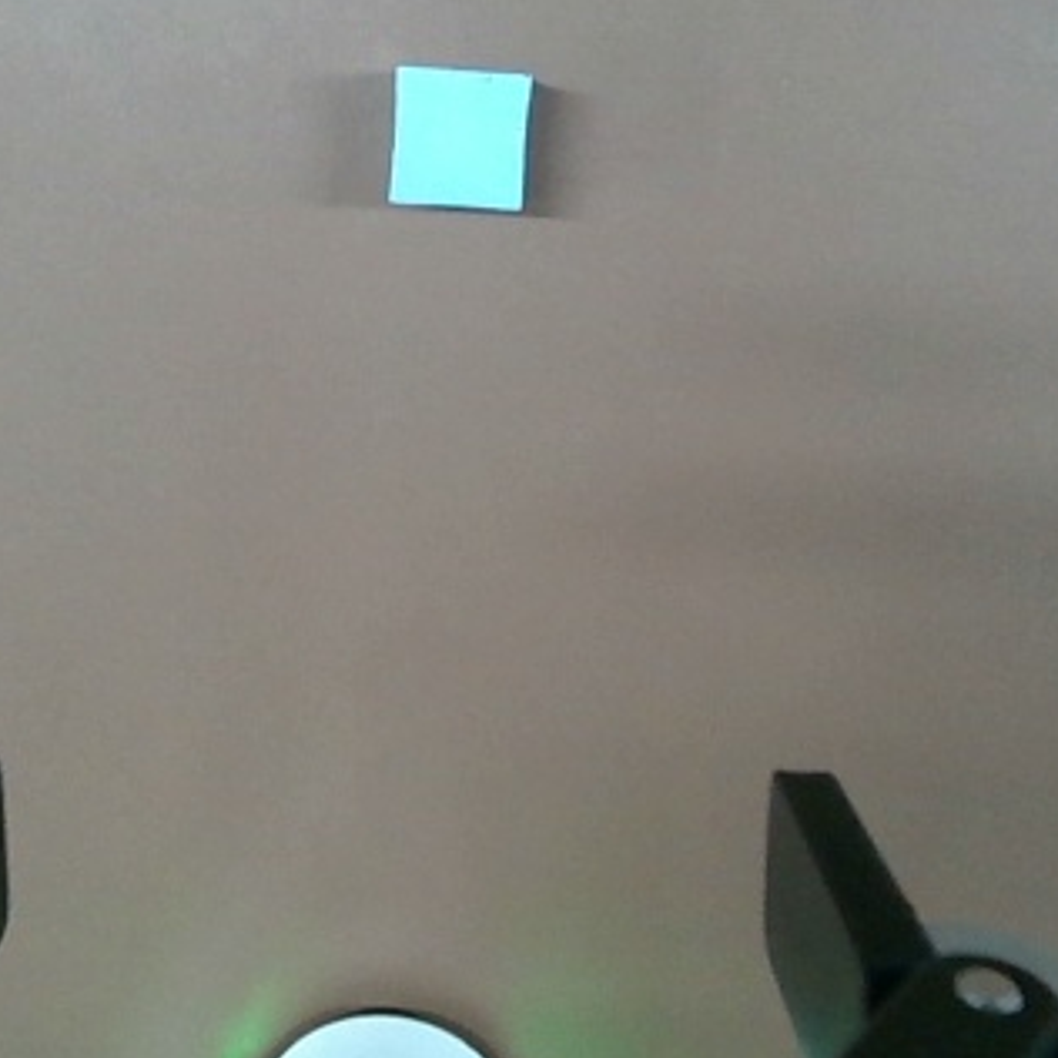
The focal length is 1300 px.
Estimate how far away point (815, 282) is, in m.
0.63
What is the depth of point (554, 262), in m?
0.64
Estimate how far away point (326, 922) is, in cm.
70.5
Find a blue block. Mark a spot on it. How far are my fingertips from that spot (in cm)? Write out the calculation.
Where the fingertips would meet: at (387, 846), depth ≈ 16.4 cm
Blue block: at (463, 115), depth ≈ 56.3 cm
Ahead = object depth − fingertip depth = 56.3 − 16.4 = 39.9 cm
Right of the fingertips ≈ 0.8 cm
Down from the fingertips ≈ -16.6 cm
Total distance = √(ahead² + right² + down²) = √(39.9² + 0.8² + (-16.6)²) = 43.2 cm
